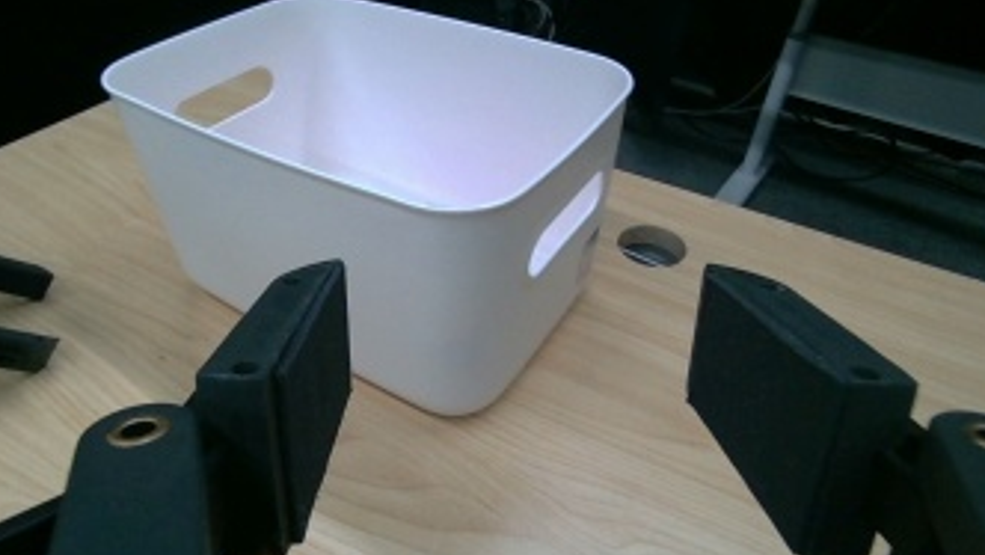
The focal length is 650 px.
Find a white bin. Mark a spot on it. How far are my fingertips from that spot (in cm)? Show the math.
Where the fingertips would meet: at (518, 325), depth ≈ 11.2 cm
White bin: at (413, 161), depth ≈ 48.4 cm
Forward = object depth − fingertip depth = 48.4 − 11.2 = 37.2 cm
Right of the fingertips ≈ -4.9 cm
Down from the fingertips ≈ -10.1 cm
Total distance = √(forward² + right² + down²) = √(37.2² + (-4.9)² + (-10.1)²) = 38.9 cm
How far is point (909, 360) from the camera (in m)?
0.39
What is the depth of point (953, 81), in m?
1.36
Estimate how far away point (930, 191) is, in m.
1.67
